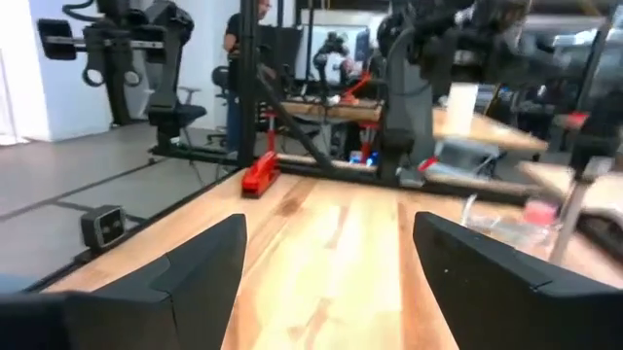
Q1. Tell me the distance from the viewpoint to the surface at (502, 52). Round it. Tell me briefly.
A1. In camera coordinates, the surface at (502, 52) has a depth of 15 inches.

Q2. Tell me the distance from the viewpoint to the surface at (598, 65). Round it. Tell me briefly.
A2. In camera coordinates, the surface at (598, 65) has a depth of 150 inches.

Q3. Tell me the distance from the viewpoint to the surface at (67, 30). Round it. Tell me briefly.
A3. In camera coordinates, the surface at (67, 30) has a depth of 20 inches.

